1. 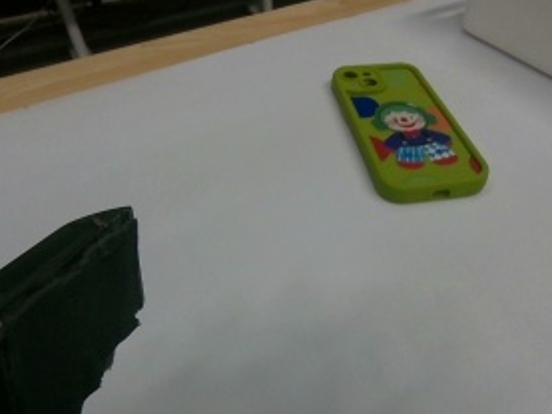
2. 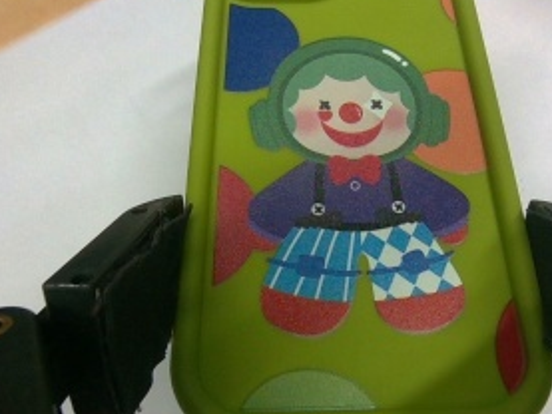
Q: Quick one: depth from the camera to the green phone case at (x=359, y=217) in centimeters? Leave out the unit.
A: 8.8
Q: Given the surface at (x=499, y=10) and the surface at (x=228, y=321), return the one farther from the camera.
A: surface at (x=499, y=10)
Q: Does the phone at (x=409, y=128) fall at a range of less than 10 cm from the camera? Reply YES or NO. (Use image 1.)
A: NO
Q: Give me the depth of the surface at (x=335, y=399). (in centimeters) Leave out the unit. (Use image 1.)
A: 19.0
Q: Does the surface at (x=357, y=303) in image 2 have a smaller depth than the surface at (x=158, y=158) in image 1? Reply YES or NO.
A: YES
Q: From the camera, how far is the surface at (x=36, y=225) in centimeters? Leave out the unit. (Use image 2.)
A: 18.8
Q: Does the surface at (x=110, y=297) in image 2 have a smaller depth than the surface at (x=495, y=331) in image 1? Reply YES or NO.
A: YES
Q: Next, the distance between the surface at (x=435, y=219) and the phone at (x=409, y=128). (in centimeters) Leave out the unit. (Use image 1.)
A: 7.8
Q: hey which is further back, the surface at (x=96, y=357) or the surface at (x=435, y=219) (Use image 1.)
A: surface at (x=435, y=219)
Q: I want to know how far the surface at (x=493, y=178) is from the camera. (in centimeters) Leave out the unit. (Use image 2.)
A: 8.9
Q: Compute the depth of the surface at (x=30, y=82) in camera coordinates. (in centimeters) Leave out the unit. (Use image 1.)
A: 41.3
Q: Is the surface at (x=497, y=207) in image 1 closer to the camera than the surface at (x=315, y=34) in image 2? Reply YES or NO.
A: NO
